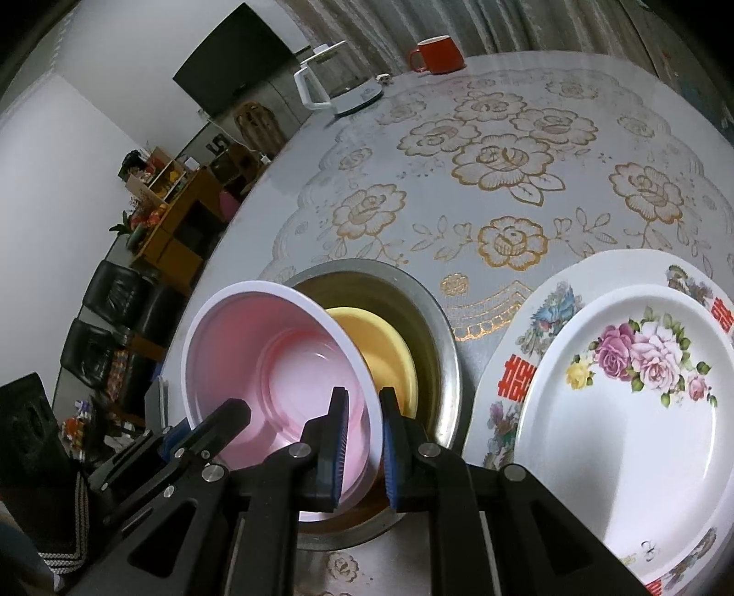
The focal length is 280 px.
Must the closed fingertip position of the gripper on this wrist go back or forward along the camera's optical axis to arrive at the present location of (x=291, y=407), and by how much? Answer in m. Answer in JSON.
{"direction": "forward", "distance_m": 0.034}

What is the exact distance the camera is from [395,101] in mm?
431

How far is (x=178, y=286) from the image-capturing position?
2290mm

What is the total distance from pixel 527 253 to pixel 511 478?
0.546 feet

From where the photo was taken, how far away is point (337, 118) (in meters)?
0.528

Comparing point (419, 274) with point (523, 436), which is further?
point (419, 274)

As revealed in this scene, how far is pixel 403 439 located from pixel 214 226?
3222mm

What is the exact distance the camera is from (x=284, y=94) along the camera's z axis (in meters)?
1.556

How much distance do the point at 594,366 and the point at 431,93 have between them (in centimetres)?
52.8

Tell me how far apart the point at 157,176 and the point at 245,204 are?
9.470 feet

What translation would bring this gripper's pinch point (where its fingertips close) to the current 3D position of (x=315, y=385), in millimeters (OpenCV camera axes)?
(-27, 1, 29)

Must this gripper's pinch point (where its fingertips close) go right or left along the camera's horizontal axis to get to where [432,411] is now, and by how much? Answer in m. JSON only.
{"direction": "right", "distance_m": 0.031}

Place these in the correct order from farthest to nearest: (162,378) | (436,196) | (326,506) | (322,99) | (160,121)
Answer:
(160,121)
(322,99)
(162,378)
(436,196)
(326,506)

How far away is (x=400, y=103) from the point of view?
0.415 meters

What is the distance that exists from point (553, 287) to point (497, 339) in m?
0.054

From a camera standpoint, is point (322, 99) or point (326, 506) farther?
point (322, 99)

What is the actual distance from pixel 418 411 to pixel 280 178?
50.8cm

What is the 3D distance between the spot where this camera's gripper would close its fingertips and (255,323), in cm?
7.0

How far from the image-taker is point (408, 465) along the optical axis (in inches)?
2.79

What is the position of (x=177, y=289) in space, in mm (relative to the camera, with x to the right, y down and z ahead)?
(-1762, -292, 2288)

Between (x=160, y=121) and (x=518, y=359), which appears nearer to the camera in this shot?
(x=518, y=359)

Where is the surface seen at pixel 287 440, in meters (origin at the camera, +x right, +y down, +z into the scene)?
(-0.045, 0.074, 0.159)

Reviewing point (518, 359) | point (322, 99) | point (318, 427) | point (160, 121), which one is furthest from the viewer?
point (160, 121)

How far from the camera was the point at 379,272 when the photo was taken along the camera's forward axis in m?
0.161

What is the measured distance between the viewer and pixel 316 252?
0.295 metres

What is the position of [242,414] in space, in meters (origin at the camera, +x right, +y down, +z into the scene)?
(-0.065, 0.052, 0.140)

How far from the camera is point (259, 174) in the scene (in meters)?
1.959
